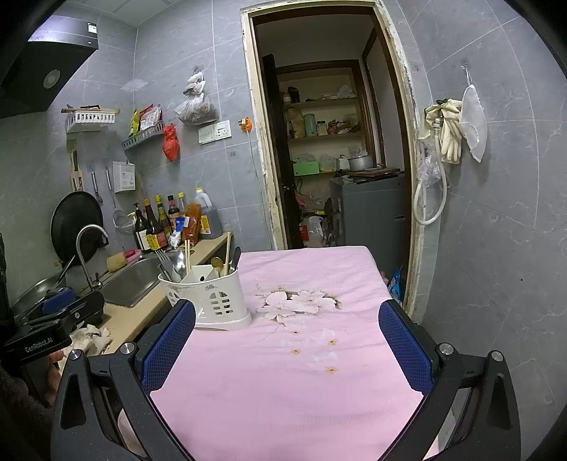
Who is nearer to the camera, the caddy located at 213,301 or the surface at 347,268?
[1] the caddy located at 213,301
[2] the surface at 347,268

[1]

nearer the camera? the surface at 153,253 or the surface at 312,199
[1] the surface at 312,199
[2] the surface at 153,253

[2]

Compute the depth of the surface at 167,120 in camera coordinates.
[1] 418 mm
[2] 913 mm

[2]

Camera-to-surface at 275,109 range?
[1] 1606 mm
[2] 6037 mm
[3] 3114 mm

[1]

